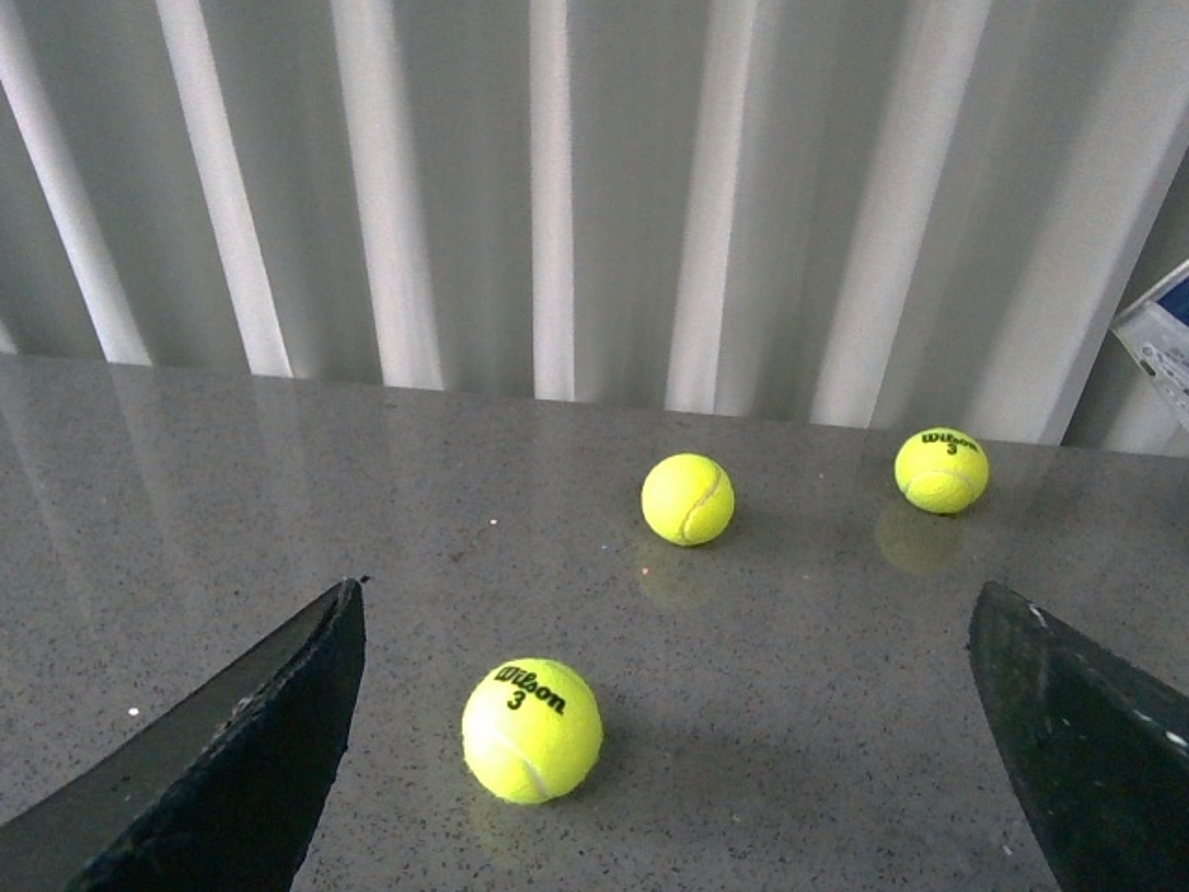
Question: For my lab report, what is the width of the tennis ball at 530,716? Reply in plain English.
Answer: About 2.6 in.

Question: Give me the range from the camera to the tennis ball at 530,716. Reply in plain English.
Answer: The tennis ball at 530,716 sits about 13.4 in away.

